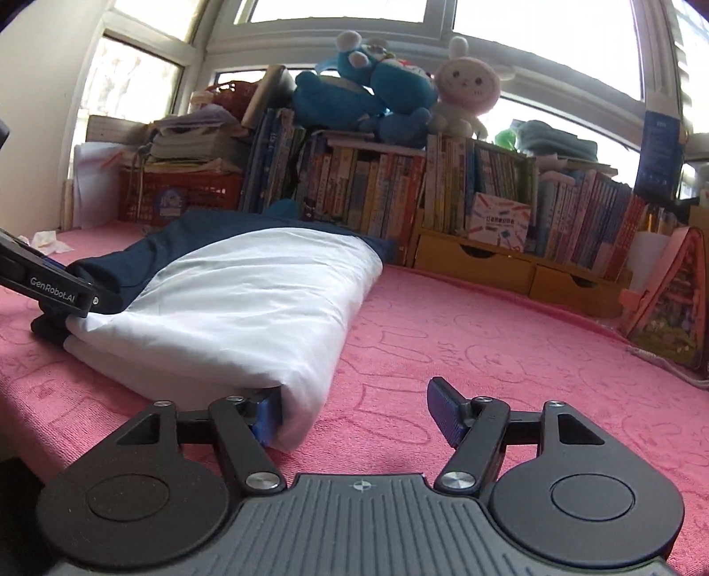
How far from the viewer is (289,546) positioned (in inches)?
1.58

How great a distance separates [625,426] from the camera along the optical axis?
193 mm

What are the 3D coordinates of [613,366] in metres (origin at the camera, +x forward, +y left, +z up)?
(0.326, -0.316, -0.076)

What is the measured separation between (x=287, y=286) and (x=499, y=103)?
789mm

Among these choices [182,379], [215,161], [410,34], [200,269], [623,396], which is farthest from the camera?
[410,34]

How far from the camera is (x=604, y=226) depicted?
0.563 m

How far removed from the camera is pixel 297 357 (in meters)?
0.133

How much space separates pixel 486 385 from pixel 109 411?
0.823 feet

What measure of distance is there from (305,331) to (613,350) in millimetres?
471

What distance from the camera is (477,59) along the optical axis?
0.571 metres

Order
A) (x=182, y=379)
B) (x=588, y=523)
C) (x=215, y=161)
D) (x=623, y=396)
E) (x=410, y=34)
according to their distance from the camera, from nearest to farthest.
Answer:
(x=588, y=523) < (x=182, y=379) < (x=623, y=396) < (x=215, y=161) < (x=410, y=34)

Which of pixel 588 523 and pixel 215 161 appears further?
pixel 215 161

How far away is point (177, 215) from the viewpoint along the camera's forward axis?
636mm

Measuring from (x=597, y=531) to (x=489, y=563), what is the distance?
2.1 centimetres

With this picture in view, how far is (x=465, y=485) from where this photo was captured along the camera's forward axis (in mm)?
55

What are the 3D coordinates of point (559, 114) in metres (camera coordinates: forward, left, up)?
(0.643, -0.509, 0.495)

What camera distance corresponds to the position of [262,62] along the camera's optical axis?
72.0 centimetres

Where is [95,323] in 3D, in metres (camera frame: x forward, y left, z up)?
(0.142, 0.151, -0.010)

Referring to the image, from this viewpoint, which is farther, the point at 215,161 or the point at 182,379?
the point at 215,161

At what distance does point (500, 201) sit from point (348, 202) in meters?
0.302

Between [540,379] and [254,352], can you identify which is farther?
[540,379]

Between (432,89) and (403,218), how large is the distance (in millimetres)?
288

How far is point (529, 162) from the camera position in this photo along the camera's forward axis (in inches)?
23.28
